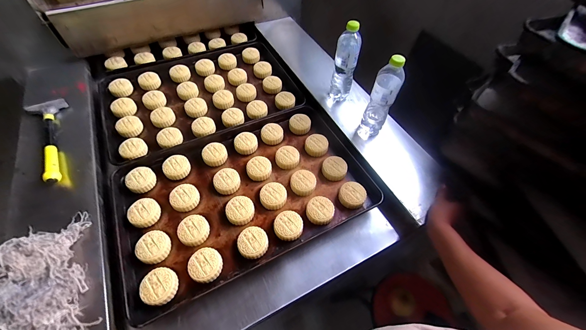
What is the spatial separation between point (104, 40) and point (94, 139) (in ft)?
1.33

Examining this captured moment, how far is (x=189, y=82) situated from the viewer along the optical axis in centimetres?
83.6

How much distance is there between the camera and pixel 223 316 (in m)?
0.51

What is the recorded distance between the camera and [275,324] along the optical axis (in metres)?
1.22

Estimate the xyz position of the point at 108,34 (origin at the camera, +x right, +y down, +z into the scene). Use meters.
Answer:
(-0.628, -0.442, 0.843)

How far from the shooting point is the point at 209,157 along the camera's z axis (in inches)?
26.56

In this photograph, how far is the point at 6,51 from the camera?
0.79 m

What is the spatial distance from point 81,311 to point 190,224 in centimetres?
23.5

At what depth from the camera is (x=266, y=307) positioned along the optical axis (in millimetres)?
523

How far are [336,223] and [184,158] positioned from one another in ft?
1.43

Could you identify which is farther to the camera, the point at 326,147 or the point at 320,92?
the point at 320,92

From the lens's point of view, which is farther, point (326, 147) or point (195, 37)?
point (195, 37)

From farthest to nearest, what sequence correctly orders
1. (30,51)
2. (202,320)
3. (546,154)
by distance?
(30,51) → (546,154) → (202,320)

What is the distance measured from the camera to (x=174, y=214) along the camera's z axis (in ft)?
1.99

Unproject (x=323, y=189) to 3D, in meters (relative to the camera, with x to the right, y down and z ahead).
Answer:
(0.081, 0.067, 0.663)

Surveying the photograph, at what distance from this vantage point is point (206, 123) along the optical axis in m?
0.74

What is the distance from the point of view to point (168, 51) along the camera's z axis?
0.94 m

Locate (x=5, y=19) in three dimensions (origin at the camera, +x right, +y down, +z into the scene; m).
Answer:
(-0.853, -0.431, 0.735)

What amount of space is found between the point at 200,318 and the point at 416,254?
77.6cm

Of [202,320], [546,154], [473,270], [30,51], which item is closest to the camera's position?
[473,270]

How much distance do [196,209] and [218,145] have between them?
188 millimetres

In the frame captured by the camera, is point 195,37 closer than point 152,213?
No

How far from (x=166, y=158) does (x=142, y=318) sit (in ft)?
1.21
